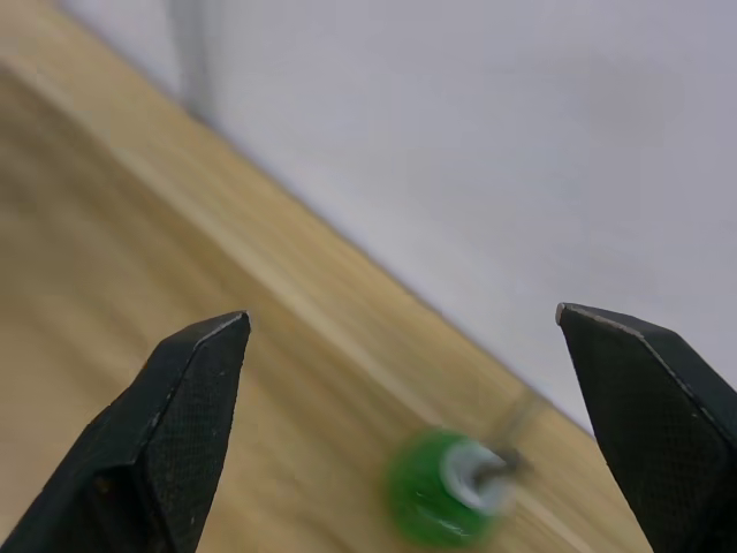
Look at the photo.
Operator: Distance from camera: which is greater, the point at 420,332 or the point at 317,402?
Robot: The point at 420,332
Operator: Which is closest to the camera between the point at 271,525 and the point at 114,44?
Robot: The point at 271,525
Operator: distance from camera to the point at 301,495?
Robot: 204mm
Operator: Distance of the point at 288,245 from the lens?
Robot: 277mm
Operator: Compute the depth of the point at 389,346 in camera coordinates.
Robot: 258mm
